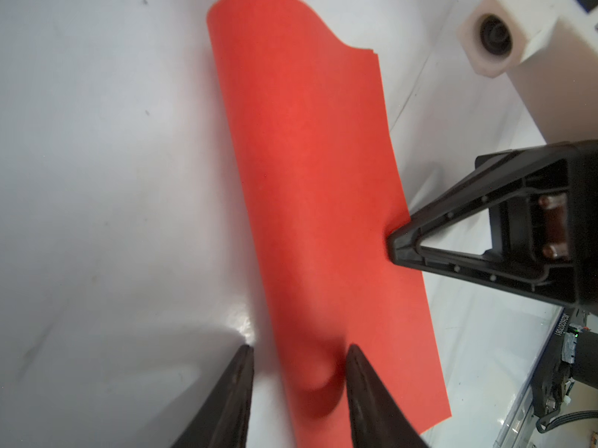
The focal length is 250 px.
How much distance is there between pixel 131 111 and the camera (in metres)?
0.073

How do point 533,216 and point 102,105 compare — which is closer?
point 102,105

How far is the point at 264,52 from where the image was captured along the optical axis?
0.255 ft

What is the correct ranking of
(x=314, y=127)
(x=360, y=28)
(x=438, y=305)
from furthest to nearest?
(x=438, y=305) → (x=360, y=28) → (x=314, y=127)

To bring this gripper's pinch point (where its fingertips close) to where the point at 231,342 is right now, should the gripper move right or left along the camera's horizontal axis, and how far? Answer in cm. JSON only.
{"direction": "left", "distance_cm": 2.5}

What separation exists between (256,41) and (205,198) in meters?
0.049

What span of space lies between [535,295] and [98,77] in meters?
0.182

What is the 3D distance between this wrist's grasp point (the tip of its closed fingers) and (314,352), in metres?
0.007

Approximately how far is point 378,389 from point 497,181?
9.9 centimetres

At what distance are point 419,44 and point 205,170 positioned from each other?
0.142 metres

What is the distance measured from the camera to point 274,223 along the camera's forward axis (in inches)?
3.46

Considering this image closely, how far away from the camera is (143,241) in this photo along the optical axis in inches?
3.05

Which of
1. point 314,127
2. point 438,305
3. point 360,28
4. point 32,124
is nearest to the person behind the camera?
point 32,124

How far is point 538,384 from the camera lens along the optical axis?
295 millimetres

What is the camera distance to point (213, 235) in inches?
3.50

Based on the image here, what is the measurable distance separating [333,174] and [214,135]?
0.048 metres

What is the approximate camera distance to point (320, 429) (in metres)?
0.101

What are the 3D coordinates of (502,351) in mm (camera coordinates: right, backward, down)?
(194, -242, 113)

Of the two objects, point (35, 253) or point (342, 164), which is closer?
point (35, 253)

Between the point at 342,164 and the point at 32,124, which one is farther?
the point at 342,164

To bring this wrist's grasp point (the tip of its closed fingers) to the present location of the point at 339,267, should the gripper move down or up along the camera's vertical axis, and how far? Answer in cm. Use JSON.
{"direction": "up", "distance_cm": 3.1}

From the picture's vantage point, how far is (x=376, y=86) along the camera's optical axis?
0.401 feet

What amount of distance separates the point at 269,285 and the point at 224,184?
3.8 centimetres

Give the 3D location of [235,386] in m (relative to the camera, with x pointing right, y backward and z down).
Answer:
(-0.018, -0.074, 0.044)

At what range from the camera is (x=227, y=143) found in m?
0.089

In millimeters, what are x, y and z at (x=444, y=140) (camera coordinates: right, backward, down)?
(95, -163, -52)

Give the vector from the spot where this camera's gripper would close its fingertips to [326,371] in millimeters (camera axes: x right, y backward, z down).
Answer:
(11, -2, 4)
